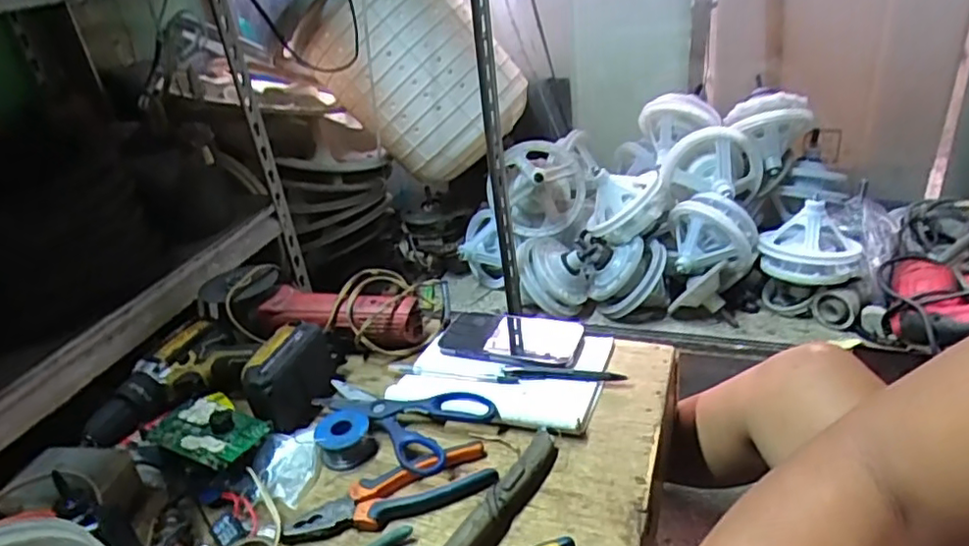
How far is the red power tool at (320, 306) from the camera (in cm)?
79.0
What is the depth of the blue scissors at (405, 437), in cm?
65.8
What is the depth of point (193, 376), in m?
0.664
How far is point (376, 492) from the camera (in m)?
0.559
